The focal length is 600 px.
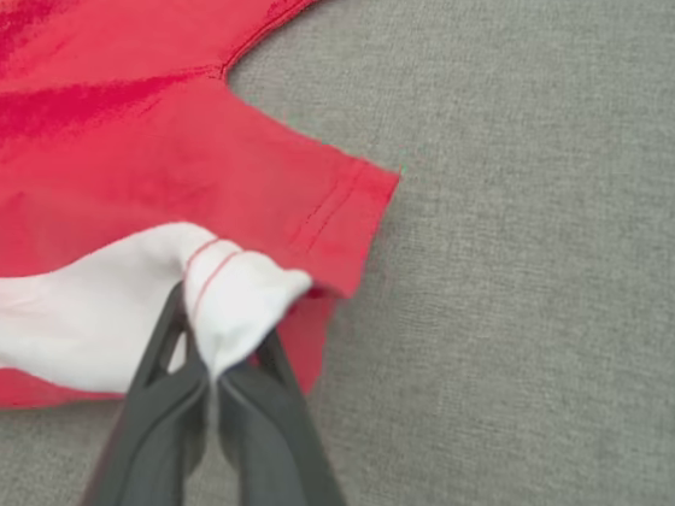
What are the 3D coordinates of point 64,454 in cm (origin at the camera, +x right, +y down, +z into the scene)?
(-9.1, 6.9, 18.7)

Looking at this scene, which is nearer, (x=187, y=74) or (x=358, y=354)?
(x=358, y=354)

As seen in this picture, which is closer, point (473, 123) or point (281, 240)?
point (281, 240)

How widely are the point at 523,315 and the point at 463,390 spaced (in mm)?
31

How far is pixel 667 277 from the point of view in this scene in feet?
0.662

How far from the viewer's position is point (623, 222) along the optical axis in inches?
8.35

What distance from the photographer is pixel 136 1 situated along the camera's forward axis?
0.286m

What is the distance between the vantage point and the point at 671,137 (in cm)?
22.8

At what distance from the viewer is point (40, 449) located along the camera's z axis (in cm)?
18.8

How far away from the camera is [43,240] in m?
0.184

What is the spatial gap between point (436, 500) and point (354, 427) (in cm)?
2.9

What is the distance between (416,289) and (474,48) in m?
0.114

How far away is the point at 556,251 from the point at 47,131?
202 mm

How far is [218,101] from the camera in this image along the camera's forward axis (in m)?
0.237

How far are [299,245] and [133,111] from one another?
0.107 metres

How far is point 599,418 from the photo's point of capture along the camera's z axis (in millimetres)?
182

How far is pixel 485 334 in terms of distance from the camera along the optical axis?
0.646ft

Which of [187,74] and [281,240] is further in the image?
[187,74]

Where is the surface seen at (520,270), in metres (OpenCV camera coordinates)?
(0.057, 0.005, 0.207)

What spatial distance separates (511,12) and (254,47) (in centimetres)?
11.1

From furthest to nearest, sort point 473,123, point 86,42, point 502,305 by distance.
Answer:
1. point 86,42
2. point 473,123
3. point 502,305

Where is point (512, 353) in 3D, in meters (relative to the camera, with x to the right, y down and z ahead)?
(0.051, 0.030, 0.194)

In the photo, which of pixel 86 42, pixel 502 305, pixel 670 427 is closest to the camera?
pixel 670 427
